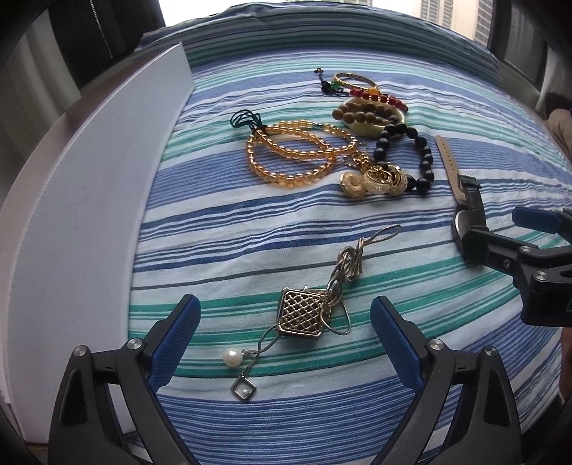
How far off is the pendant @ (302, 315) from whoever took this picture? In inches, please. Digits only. 4.3
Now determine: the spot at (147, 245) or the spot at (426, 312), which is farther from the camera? spot at (147, 245)
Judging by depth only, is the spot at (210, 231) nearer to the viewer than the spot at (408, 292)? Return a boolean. False
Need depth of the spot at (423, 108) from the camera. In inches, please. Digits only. 8.7
